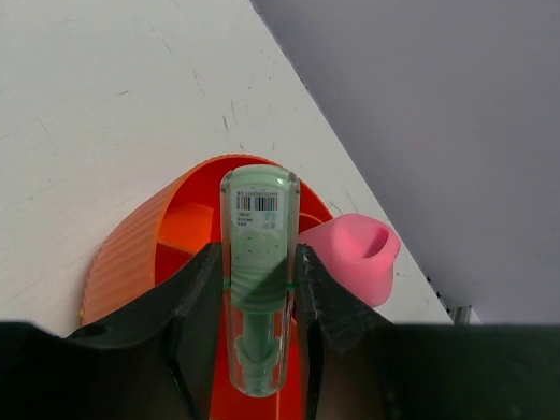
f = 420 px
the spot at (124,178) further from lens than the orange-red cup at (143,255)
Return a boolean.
true
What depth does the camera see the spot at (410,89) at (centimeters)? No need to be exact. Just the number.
51
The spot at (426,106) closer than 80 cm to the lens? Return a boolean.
true
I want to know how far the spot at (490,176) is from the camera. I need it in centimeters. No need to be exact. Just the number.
52
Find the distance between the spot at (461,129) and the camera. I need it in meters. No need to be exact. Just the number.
0.51
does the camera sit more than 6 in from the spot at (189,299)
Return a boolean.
false
